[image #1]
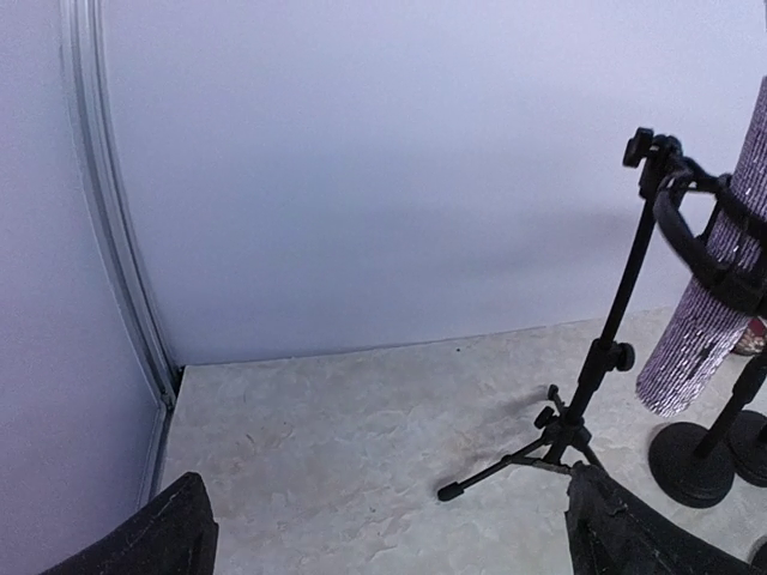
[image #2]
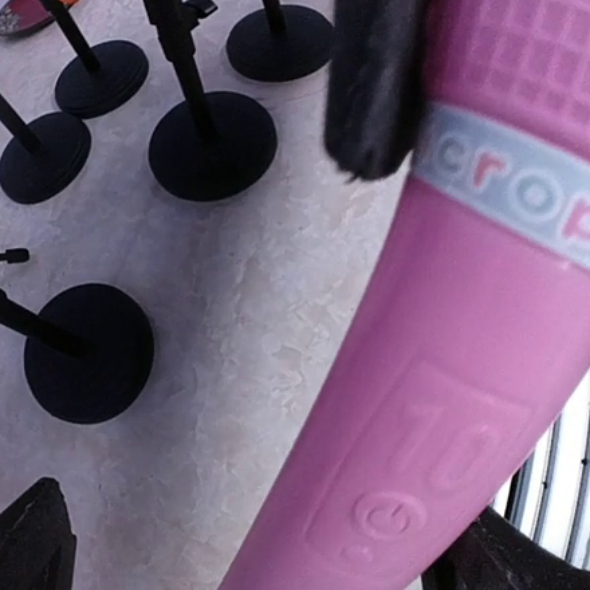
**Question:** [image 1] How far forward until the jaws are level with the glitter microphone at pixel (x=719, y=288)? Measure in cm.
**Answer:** 4.8

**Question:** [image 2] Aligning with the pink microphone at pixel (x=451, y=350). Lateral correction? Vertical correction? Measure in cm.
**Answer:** 2.0 to the right and 6.0 up

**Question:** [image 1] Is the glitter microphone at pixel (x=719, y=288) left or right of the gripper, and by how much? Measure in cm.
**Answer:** 12.3 to the right

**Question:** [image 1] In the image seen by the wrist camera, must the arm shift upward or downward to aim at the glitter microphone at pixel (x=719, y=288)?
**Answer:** up

